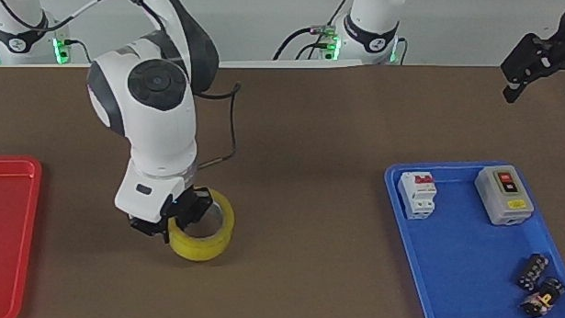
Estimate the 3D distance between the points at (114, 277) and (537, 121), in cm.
92.0
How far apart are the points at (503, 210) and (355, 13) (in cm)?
55.1
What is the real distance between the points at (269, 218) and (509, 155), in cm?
50.7
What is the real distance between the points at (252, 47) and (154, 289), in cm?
130.5
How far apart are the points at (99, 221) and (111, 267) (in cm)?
9.7
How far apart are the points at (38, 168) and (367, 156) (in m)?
0.634
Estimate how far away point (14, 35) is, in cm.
126.7
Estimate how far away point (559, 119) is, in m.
1.176
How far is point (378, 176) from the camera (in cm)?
107.4
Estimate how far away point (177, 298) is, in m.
0.930
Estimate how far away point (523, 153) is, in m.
1.124
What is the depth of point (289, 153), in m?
1.111
